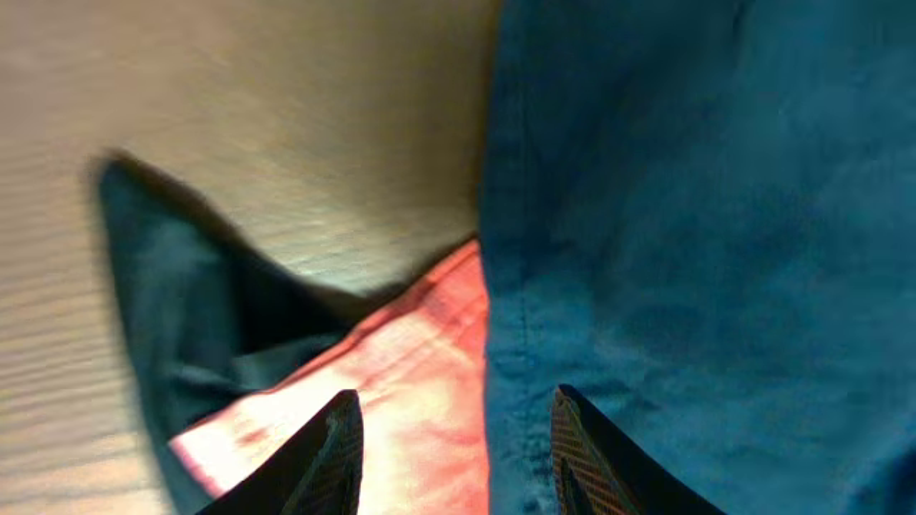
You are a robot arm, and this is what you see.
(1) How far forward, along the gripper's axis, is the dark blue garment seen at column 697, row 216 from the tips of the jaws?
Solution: About 6.0 centimeters, forward only.
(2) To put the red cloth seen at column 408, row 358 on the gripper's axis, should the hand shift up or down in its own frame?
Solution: In gripper coordinates, the vertical direction toward the red cloth seen at column 408, row 358 is down.
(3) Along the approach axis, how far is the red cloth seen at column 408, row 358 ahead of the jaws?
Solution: 6.6 centimeters more.
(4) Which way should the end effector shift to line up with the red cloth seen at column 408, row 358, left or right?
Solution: Looks like left.
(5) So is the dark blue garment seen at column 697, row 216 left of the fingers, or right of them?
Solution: Right, I think.
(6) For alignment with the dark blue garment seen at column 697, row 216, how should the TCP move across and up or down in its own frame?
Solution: Go 7.3 centimeters to the right and 2.4 centimeters up.
